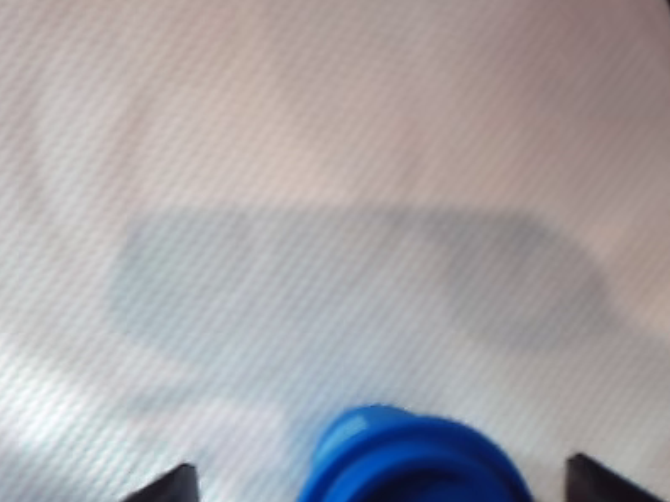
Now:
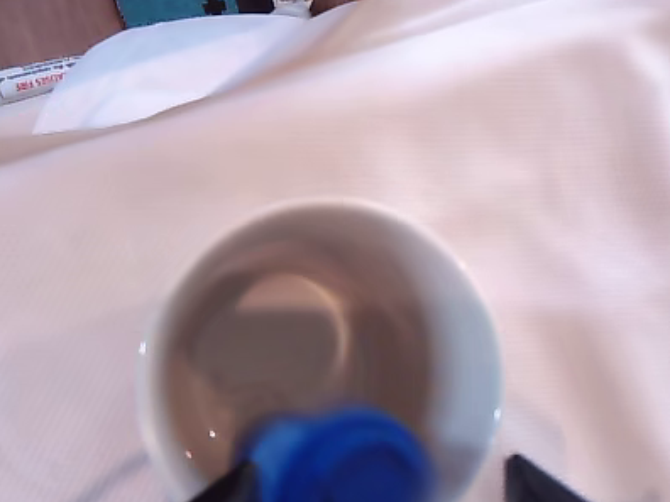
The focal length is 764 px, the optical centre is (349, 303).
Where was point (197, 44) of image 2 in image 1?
out of view
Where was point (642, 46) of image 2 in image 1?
out of view
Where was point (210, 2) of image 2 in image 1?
out of view
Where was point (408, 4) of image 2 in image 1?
out of view
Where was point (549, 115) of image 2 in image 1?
out of view
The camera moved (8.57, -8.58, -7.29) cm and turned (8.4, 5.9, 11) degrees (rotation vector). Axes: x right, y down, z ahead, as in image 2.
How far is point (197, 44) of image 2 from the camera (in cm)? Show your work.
Match in image 1: out of view, so can't triangulate
Estimated depth: about 36.0 cm
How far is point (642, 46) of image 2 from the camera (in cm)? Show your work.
Match in image 1: out of view, so can't triangulate
Estimated depth: about 28.0 cm
